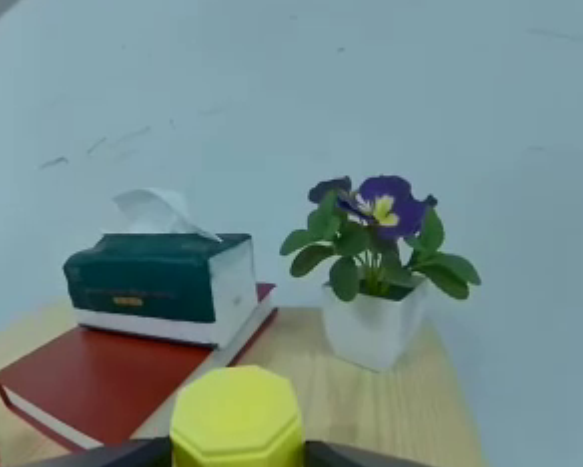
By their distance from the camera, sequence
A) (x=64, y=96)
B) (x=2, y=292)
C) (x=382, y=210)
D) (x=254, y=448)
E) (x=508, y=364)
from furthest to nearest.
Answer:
(x=2, y=292), (x=64, y=96), (x=508, y=364), (x=382, y=210), (x=254, y=448)

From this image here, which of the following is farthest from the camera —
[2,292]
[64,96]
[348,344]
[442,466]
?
[2,292]

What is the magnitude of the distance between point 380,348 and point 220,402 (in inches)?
6.19

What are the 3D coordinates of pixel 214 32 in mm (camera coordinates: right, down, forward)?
(-85, -250, 342)

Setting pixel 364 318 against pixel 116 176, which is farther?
pixel 116 176

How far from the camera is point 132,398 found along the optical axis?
0.149 m

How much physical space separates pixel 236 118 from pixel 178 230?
18.8 centimetres

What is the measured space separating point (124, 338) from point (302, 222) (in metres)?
0.234

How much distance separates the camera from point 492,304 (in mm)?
340

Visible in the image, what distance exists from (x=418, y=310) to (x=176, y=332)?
184 millimetres

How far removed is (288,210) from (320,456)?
1.000ft

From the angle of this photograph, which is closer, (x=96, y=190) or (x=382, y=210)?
(x=382, y=210)

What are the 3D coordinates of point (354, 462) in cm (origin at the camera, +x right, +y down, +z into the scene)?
(2.0, 6.2, 6.9)

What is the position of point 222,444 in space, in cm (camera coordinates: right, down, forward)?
(-1.8, 6.0, 7.2)

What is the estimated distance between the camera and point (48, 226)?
43.0 cm

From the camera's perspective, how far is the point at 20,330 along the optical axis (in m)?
0.316

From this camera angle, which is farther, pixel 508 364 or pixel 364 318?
pixel 508 364

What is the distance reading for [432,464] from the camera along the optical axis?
132 millimetres

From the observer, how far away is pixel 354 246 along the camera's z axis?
0.612 feet

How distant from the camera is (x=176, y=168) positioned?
37.9 centimetres

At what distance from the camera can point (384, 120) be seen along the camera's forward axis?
1.093 feet

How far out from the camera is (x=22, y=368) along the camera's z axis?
0.569 feet

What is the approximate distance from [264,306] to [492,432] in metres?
0.402
